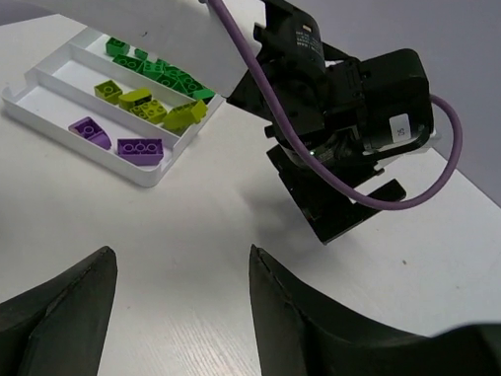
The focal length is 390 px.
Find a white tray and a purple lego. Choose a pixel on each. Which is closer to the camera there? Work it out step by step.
White tray: pixel (56, 98), depth ≈ 60.4 cm
Purple lego: pixel (144, 152), depth ≈ 54.1 cm
Comparison: 54.1 < 60.4
Answer: purple lego
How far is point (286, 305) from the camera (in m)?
0.091
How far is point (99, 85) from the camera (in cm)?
59.7
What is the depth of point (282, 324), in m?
0.094
